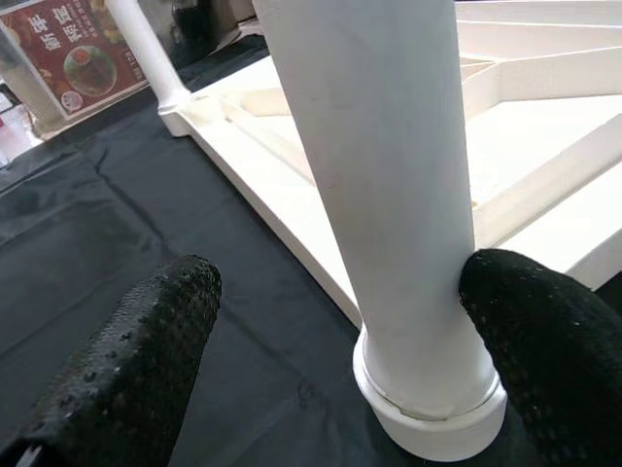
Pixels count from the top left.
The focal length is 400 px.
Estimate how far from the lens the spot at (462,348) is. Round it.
~10 centimeters
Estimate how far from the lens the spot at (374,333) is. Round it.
~11 centimeters
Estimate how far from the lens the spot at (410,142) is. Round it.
~7 centimeters
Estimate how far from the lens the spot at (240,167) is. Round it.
~30 centimeters
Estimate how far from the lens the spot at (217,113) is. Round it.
~41 centimeters
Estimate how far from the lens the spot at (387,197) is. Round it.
~8 centimeters
